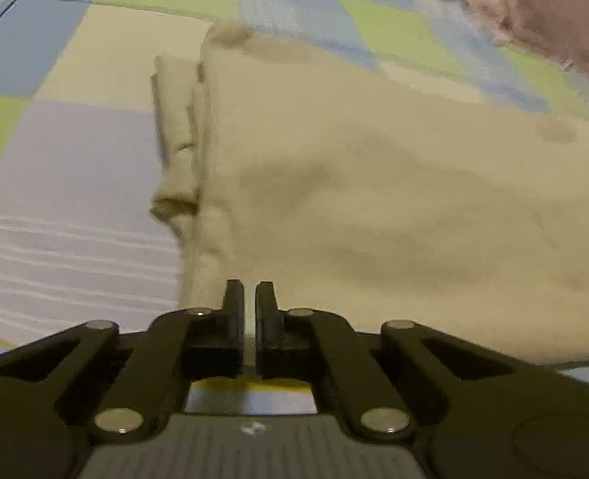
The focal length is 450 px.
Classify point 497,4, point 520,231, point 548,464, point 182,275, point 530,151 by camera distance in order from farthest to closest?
point 497,4 → point 530,151 → point 520,231 → point 182,275 → point 548,464

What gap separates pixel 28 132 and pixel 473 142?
305 millimetres

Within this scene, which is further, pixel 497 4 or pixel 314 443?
pixel 497 4

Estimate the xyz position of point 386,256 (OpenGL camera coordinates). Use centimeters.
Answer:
(4.6, -0.9, -22.5)

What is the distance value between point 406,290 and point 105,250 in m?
0.145

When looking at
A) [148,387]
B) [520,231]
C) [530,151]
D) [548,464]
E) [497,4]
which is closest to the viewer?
[548,464]

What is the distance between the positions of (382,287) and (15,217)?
7.12 inches

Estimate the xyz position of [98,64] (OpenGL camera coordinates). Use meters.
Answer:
(-0.142, 0.124, -0.287)

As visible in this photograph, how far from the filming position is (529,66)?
60.9 cm

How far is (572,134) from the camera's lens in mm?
391

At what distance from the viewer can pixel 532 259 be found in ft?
0.853

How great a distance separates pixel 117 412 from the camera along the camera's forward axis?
6.3cm

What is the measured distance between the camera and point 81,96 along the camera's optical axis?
259 mm

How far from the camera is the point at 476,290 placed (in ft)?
0.759

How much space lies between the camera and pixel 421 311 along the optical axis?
0.683 ft

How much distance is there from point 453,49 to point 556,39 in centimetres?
34.9

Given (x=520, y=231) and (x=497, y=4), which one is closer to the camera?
(x=520, y=231)

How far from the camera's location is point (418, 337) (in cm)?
9.2

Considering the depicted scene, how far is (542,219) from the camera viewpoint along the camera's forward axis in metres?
0.282

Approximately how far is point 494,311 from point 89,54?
1.052ft

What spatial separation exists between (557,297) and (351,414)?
242 millimetres

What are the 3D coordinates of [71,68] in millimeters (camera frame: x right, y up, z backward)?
(-158, 118, -276)

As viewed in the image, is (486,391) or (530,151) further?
(530,151)
